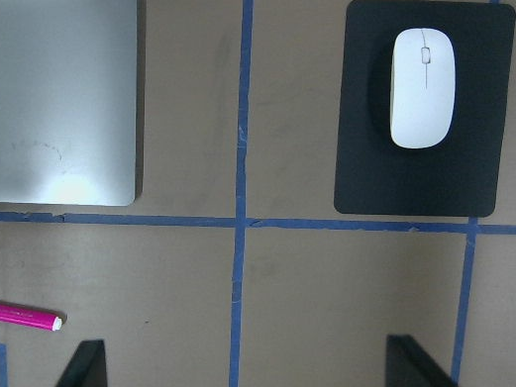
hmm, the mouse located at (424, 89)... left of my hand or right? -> Right
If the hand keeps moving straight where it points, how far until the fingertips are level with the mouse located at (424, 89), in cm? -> 27.5 centimetres
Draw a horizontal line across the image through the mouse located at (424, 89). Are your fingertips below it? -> Yes
